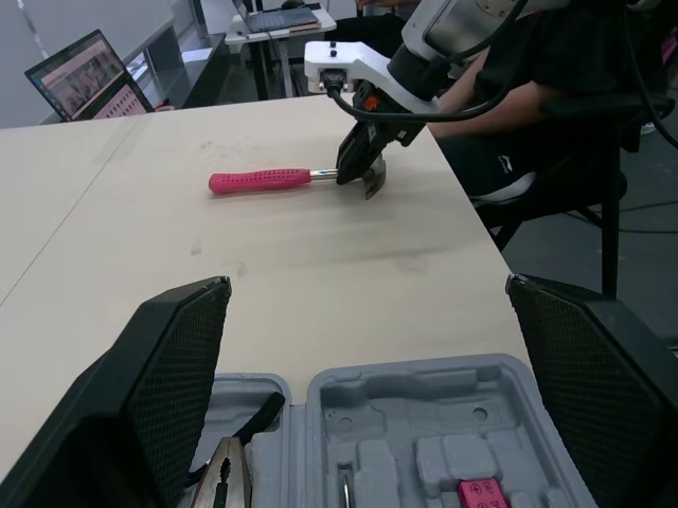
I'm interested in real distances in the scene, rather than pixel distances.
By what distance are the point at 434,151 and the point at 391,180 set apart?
0.255 ft

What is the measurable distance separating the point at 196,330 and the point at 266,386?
6.13 inches

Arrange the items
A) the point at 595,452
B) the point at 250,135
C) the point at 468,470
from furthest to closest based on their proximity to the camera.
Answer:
the point at 250,135
the point at 468,470
the point at 595,452

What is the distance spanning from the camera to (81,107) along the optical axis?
2.630 ft

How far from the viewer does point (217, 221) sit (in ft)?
1.249

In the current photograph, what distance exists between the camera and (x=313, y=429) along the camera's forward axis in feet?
0.670

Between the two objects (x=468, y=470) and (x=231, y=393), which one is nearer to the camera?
(x=468, y=470)

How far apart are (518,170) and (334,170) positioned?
0.642 m

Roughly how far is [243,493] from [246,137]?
0.428 m

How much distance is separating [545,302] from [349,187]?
331 millimetres

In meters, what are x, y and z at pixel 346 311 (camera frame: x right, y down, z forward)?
(0.005, 0.038, 0.286)

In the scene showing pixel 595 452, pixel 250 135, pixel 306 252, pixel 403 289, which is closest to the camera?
pixel 595 452

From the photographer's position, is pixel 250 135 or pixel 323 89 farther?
pixel 250 135

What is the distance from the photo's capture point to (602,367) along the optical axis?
0.221 feet

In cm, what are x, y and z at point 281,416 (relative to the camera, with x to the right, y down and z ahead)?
(-2.9, 8.2, 21.2)

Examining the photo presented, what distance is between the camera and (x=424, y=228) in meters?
0.349

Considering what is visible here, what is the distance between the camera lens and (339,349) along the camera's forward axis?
26.1 cm

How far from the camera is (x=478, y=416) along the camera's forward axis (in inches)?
8.54

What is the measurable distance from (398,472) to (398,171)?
0.296 metres

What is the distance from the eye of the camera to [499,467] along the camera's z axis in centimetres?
19.2

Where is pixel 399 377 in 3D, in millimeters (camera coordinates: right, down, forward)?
(33, 65, 224)

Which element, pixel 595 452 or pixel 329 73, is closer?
pixel 595 452

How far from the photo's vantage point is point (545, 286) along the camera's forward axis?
8.8 cm
